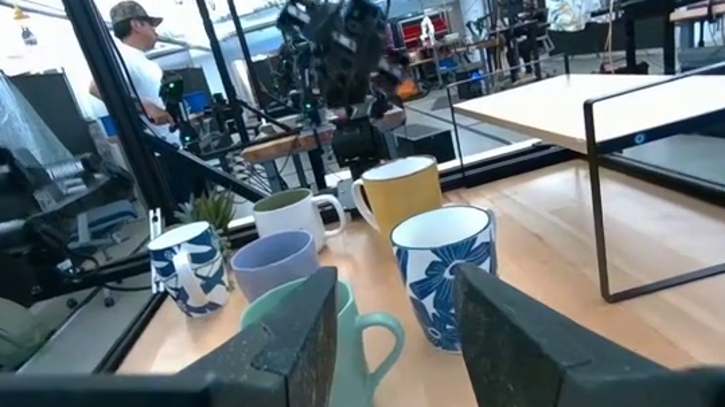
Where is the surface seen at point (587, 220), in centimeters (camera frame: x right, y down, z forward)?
(27.9, 2.2, 54.6)

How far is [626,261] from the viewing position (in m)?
0.443

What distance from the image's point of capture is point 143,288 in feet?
2.825

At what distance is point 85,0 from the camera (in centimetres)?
73.0

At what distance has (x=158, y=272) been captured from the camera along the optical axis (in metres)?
0.594

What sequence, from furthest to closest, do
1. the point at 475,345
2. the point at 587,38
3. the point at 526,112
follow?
the point at 587,38, the point at 526,112, the point at 475,345

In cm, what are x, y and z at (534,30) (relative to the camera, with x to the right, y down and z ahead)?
(191.4, -193.1, 492.9)

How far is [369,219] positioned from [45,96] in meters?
3.821

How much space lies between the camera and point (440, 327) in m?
0.366

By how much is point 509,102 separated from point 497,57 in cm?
485.7

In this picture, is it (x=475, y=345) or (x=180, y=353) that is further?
(x=180, y=353)

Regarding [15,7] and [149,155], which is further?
[15,7]

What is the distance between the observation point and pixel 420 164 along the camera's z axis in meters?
0.609

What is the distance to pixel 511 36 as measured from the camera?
16.281 feet

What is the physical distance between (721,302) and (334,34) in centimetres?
49.9

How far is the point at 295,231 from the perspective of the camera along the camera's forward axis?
51.4 centimetres

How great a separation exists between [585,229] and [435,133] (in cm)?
217.3
